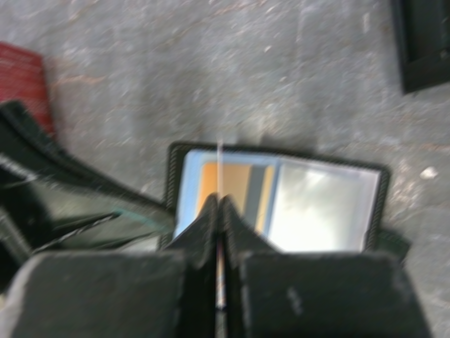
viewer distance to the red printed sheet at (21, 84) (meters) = 0.284
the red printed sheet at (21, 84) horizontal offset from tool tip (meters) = 0.207 to the left
